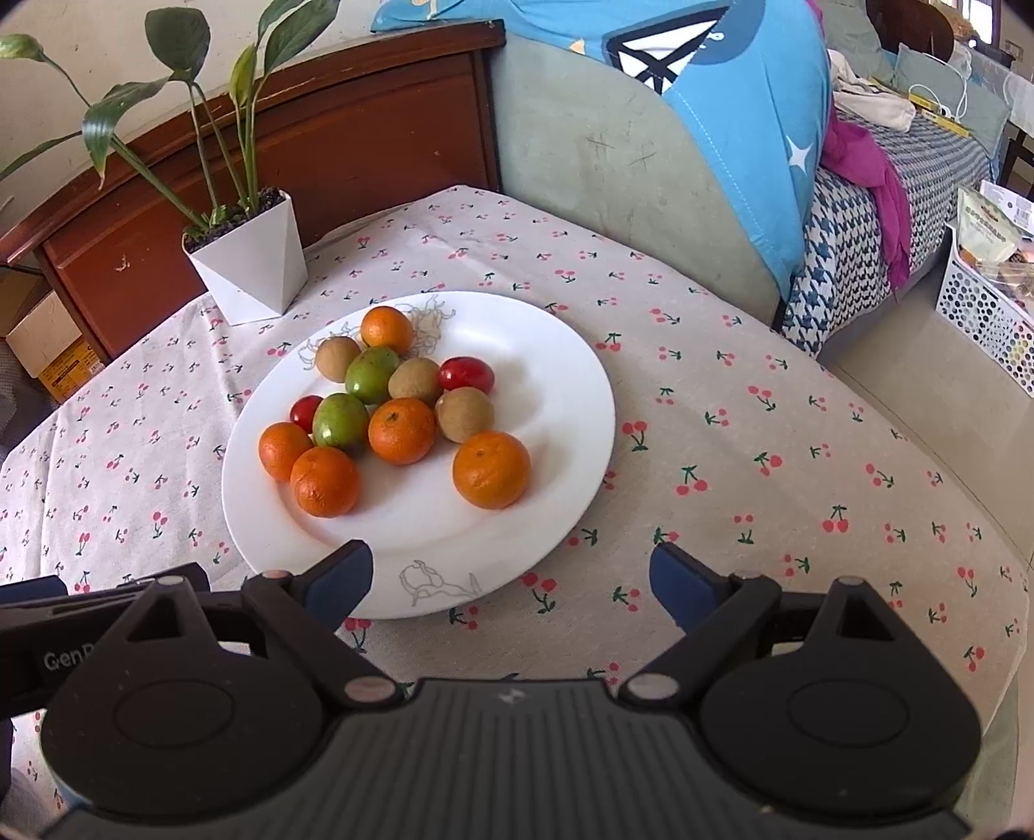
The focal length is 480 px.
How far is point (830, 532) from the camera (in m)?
0.181
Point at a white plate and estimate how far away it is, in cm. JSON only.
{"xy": [443, 552], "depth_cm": 18.9}
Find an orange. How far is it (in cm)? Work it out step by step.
Position in the image: (493, 462)
Edge pixels: (452, 470), (530, 470)
Span in pixels = 530 - 452 = 78 px
Actual span: about 3.2 cm
Distance from the camera = focal length * actual span / span in pixels = 480 * 3.2 / 78 = 19.7 cm
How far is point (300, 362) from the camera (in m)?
0.272
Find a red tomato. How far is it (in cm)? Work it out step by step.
Position in the image: (464, 371)
Edge pixels: (439, 371), (493, 376)
Span in pixels = sqrt((493 - 439)^2 + (376 - 371)^2) = 54 px
Actual span: about 2.7 cm
Distance from the camera = focal length * actual span / span in pixels = 480 * 2.7 / 54 = 24.0 cm
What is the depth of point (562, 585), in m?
0.188
